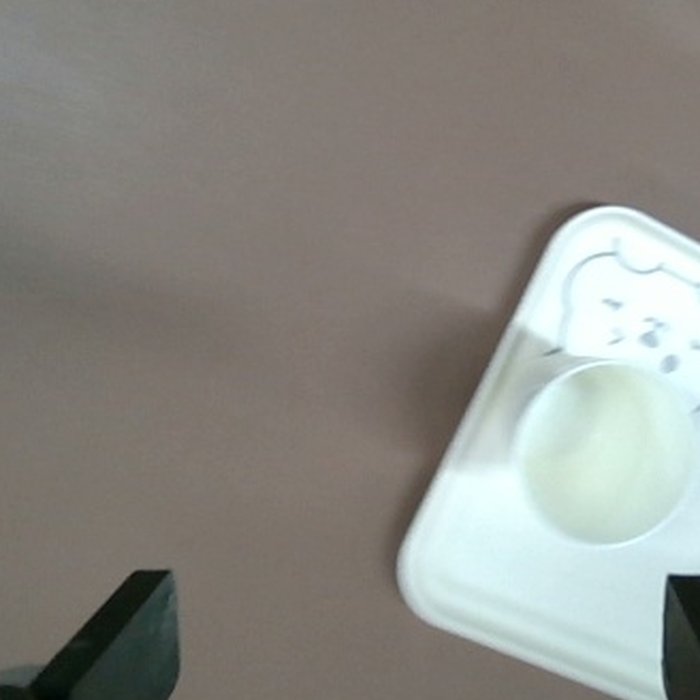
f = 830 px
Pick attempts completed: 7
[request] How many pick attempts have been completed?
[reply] 7 attempts
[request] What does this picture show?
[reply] A white cup sits on a white tray with a cartoon animal face, on a plain brownish surface, with dark gripper fingers at the bottom corners.
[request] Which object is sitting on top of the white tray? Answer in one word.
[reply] Cup
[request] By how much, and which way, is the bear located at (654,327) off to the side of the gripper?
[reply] 10.0 cm right.
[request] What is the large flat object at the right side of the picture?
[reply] It is a white tray with rounded corners and a cartoon animal face drawn on it.
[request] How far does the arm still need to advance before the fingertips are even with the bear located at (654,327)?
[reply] 24.8 cm.
